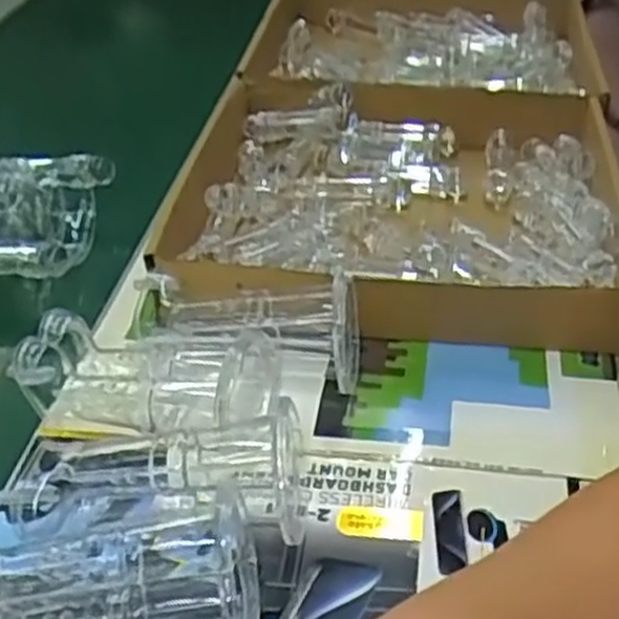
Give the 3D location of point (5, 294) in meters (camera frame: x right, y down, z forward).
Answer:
(-0.223, -0.011, 0.632)

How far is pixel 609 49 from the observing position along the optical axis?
2.964ft

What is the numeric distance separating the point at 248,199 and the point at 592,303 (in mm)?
260

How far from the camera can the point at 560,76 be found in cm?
78.7

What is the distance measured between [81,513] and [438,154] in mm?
451

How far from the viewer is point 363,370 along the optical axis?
51.2 centimetres

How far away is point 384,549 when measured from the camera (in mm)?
412

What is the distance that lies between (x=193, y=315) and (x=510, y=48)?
50.0 centimetres

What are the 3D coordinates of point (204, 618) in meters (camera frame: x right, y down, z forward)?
(-0.047, 0.138, 0.373)

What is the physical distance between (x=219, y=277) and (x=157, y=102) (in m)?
1.18

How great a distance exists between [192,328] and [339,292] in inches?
3.76

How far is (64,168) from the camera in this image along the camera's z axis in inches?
25.23

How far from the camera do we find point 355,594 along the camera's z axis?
0.39m

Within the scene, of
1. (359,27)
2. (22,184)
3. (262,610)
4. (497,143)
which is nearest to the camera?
(262,610)

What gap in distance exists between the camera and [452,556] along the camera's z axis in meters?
0.41

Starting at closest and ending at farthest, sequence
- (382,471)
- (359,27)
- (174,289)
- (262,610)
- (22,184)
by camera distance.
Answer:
(262,610) → (382,471) → (174,289) → (22,184) → (359,27)

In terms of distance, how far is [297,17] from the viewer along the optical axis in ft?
3.07

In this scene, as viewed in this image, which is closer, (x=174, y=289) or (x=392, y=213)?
(x=174, y=289)

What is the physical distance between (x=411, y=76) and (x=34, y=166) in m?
0.35

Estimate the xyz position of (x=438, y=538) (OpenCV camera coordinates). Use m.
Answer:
(0.065, 0.116, 0.415)

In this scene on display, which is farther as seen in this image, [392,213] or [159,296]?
[392,213]

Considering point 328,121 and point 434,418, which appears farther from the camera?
point 328,121

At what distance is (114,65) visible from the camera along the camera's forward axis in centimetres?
154.1
